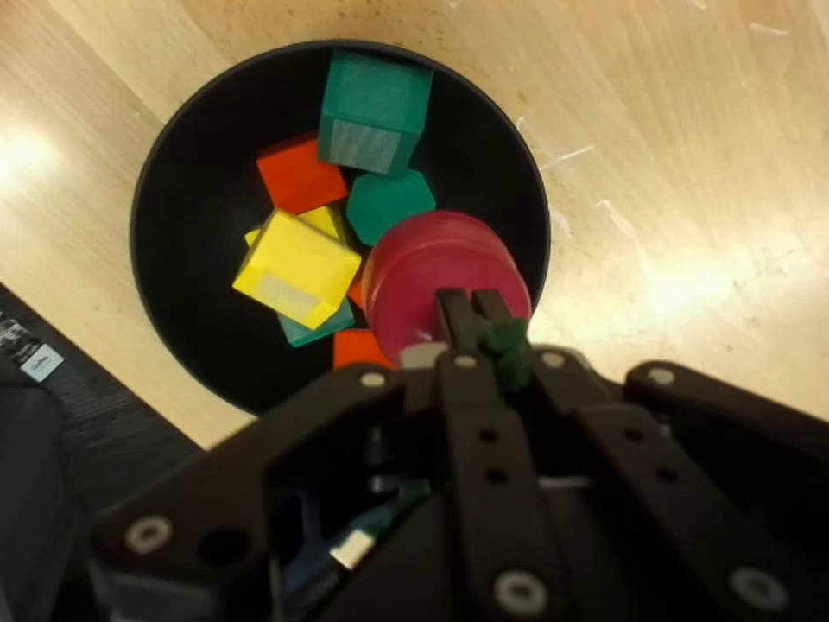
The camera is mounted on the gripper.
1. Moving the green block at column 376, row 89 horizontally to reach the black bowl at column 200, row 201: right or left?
left
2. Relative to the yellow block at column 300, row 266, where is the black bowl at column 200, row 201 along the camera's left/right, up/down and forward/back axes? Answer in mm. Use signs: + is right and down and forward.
-42, -28, 0
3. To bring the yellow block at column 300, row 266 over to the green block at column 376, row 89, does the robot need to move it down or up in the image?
up
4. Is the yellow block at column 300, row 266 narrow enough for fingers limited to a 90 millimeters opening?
yes
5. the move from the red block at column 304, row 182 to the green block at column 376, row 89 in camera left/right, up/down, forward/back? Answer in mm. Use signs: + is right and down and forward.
31, -26, -41
